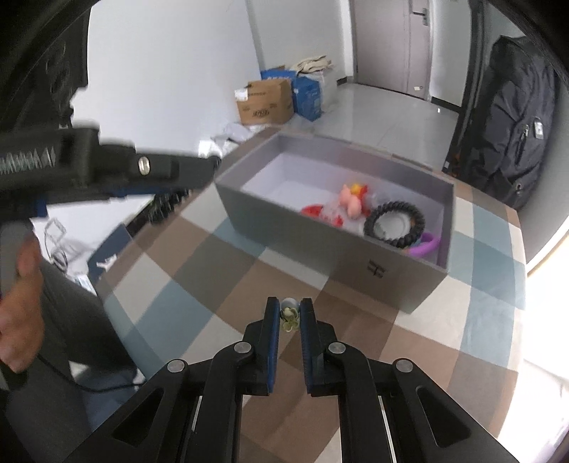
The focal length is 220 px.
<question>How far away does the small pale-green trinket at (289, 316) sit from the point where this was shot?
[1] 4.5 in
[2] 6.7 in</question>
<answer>[1]</answer>
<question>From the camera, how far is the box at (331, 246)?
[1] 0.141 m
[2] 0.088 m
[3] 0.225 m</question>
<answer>[1]</answer>
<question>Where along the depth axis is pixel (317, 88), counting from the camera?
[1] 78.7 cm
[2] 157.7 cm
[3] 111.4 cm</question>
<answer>[3]</answer>
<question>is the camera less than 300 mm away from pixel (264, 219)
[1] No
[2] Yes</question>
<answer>[2]</answer>
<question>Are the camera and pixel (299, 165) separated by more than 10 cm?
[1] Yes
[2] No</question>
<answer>[1]</answer>
